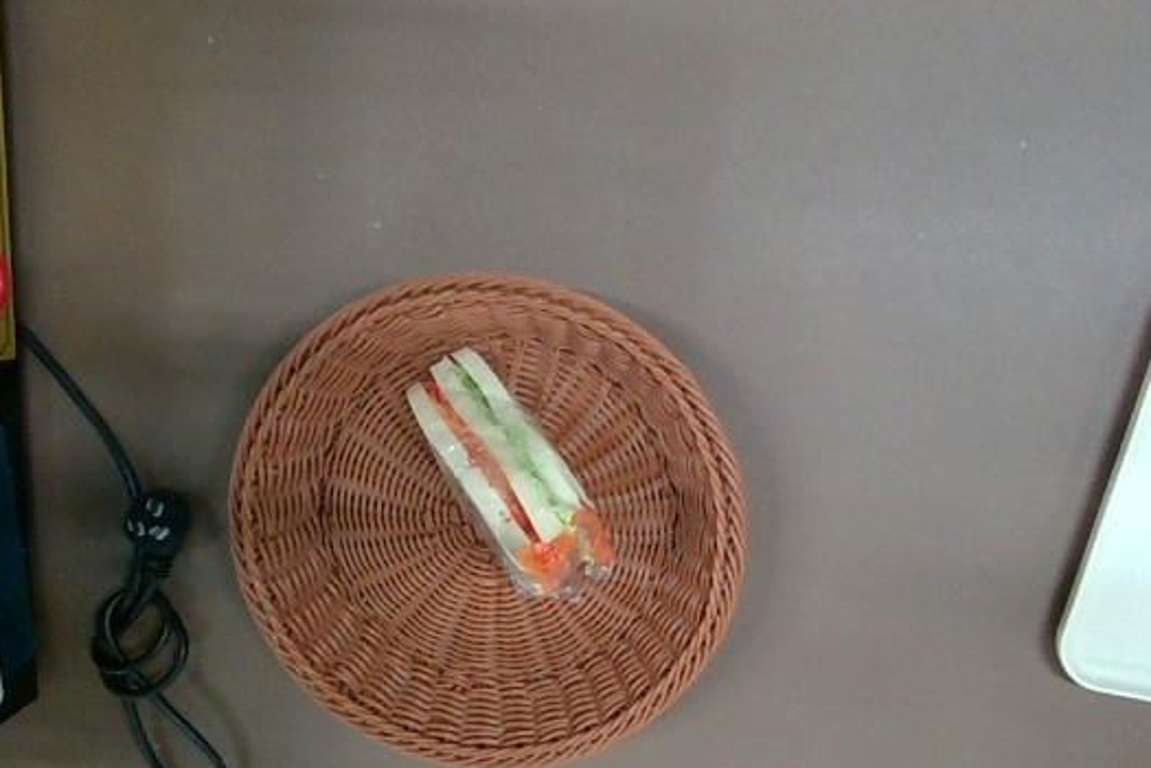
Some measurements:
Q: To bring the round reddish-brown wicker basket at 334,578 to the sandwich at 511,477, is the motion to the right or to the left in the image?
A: Right.
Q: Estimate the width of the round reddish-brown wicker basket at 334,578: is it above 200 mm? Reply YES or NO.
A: YES.
